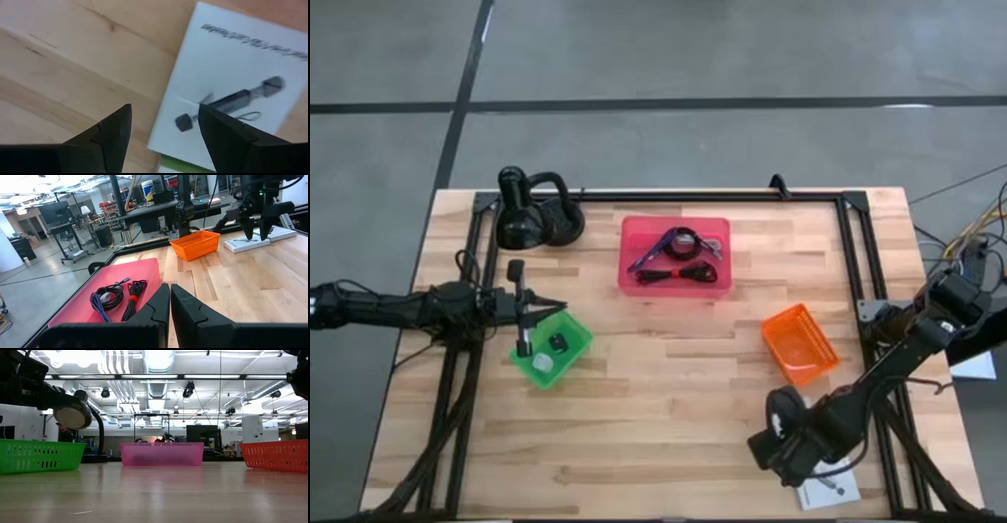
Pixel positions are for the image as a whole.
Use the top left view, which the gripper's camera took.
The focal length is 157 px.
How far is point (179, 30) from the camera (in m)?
0.120
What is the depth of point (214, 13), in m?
0.109
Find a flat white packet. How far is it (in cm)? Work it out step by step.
Position in the image: (235, 62)
Endpoints: (172, 72), (287, 112)
Size in pixels = √((287 - 172)² + (112 - 72)²) = 122 px
Physical size ≈ 9.6 cm
Depth = focal length × physical size / size in pixels = 157 × 9.6 / 122 = 12.4 cm
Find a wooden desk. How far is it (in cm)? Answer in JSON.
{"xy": [62, 53], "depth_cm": 13.8}
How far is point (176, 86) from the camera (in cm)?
12.8
